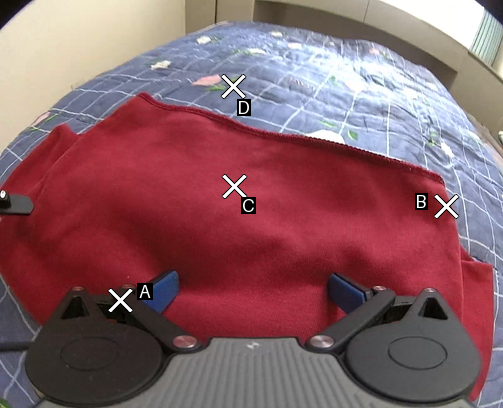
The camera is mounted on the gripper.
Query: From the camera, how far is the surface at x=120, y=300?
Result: 74 millimeters
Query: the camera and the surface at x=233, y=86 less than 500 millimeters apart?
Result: yep
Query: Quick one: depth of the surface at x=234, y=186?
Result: 187 millimeters
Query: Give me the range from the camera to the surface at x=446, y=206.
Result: 160 millimeters
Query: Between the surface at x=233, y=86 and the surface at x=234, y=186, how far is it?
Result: 223 millimeters
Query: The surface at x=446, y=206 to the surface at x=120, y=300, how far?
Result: 246 millimeters
